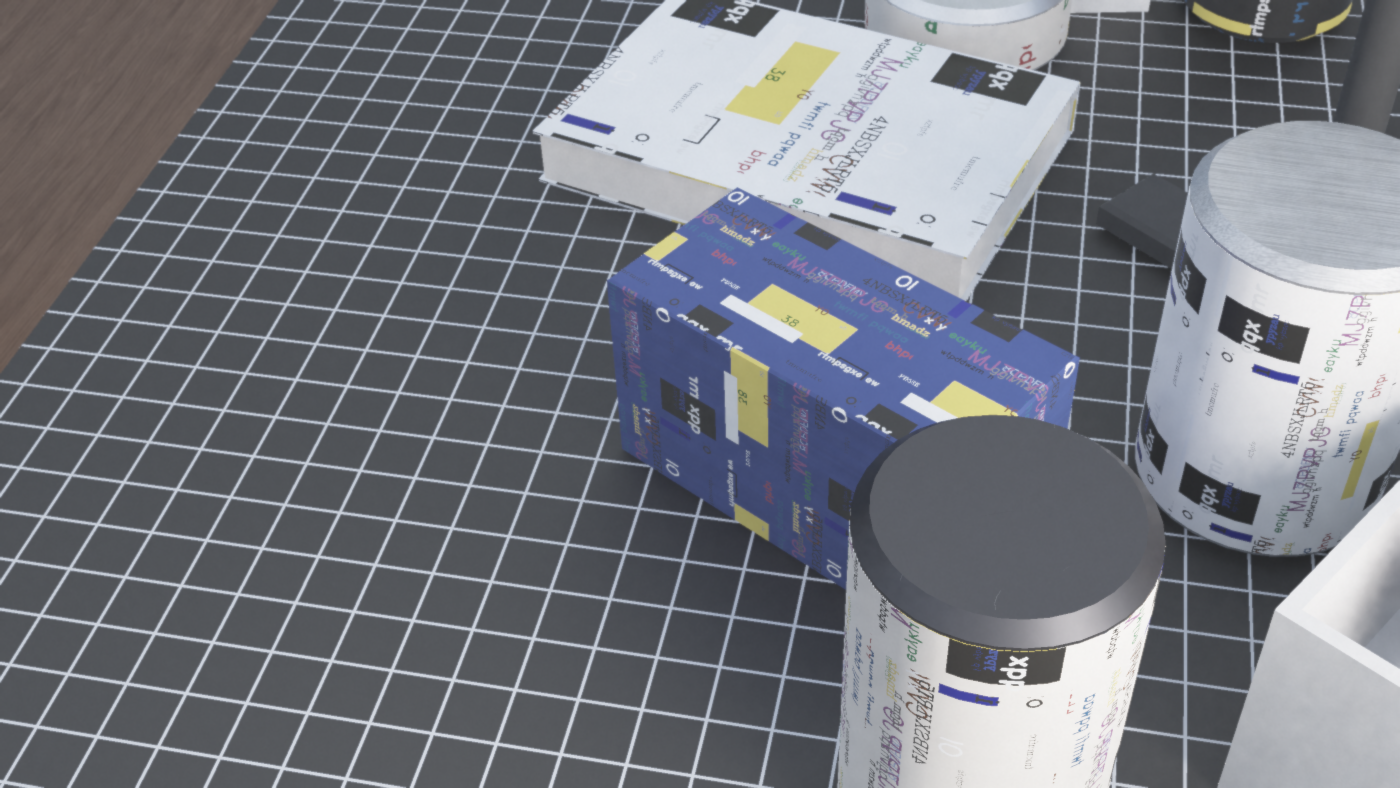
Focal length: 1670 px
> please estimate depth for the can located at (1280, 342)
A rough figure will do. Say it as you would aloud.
forty-four centimetres
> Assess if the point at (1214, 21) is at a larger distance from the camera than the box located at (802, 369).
yes
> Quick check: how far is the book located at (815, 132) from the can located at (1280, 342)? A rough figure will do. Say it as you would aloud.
twenty-three centimetres
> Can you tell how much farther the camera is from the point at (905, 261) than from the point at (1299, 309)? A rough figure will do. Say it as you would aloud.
fifteen centimetres
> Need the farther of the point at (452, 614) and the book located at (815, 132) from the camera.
the book located at (815, 132)
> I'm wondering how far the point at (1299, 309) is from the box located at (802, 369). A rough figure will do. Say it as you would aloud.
thirteen centimetres
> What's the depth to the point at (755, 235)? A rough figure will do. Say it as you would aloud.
fifty centimetres
